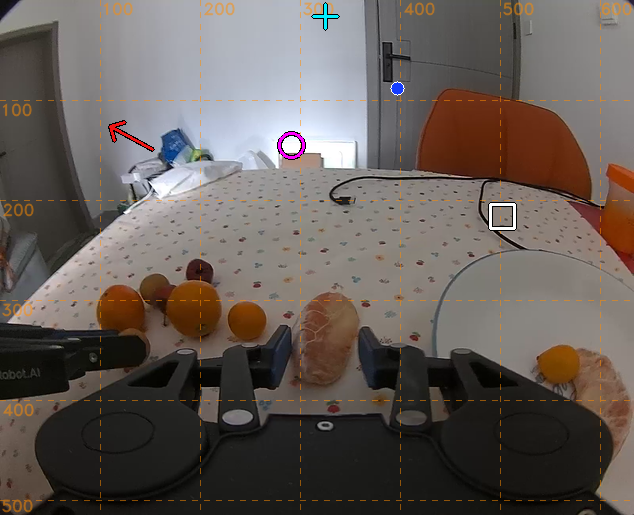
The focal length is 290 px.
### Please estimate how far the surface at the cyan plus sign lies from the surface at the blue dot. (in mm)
~579 millimeters

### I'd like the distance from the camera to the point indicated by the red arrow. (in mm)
~1670 millimeters

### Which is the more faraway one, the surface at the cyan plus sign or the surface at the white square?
the surface at the cyan plus sign

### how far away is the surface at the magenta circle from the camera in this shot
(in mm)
~1645 millimeters

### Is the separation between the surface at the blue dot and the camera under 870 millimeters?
no

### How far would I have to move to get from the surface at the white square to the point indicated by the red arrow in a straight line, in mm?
~2544 millimeters

